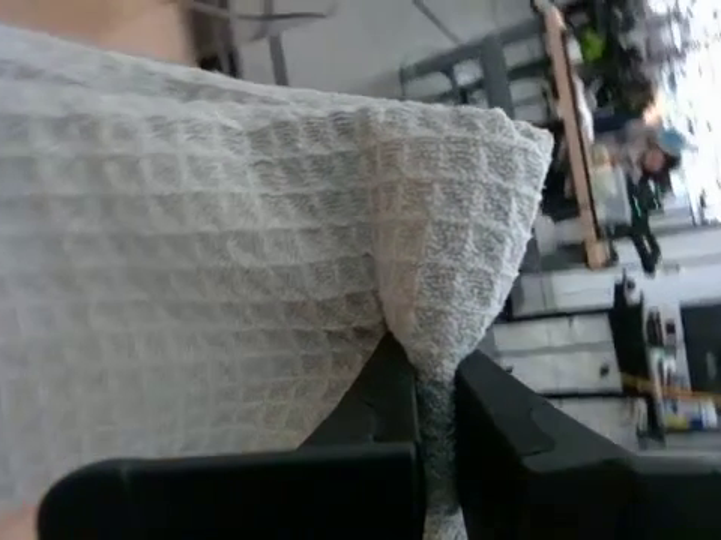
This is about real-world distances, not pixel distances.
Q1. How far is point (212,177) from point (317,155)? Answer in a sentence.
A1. That's roughly 2.7cm.

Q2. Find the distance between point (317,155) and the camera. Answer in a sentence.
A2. It's about 11.6cm away.

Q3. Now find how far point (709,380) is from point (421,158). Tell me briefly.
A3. Just about 261.7cm.

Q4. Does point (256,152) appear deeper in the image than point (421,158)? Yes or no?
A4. Yes

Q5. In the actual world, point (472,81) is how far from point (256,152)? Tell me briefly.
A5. About 254.6cm, straight-line.

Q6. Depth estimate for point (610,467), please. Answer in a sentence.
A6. It's roughly 3.8cm from the lens.

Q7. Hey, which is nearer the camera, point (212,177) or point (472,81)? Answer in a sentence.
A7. It's point (212,177).

